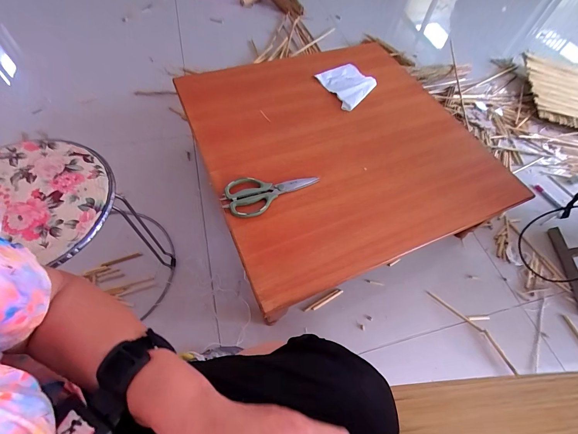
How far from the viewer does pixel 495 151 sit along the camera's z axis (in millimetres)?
1108

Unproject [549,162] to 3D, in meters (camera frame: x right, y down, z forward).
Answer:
(1.003, -0.210, 1.101)

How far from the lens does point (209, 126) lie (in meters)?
0.747

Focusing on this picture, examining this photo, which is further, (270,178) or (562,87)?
(562,87)

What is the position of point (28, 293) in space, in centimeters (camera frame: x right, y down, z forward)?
(-22.5, 6.6, 24.7)

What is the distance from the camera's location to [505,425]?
1.146 ft

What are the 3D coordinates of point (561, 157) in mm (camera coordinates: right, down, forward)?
(1072, -234, 1126)

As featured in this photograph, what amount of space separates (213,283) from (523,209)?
1.009 m

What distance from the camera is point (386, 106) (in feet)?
2.728

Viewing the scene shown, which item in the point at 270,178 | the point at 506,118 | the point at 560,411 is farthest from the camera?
the point at 506,118

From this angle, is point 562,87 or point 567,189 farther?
point 562,87

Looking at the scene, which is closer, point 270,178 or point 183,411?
point 183,411

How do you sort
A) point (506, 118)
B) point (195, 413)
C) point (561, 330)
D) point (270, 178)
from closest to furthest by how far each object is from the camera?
1. point (195, 413)
2. point (270, 178)
3. point (561, 330)
4. point (506, 118)

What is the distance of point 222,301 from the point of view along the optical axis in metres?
0.732

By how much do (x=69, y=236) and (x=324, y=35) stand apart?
1.719 meters

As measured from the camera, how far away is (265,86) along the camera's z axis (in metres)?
0.805

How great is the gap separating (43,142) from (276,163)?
1.528ft

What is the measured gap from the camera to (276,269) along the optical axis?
0.534m

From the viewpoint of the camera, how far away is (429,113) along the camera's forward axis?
821 millimetres

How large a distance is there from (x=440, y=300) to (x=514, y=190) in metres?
0.332

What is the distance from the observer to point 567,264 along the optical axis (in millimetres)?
865

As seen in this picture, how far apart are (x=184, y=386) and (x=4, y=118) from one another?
4.749 ft

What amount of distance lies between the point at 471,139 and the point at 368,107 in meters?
0.289
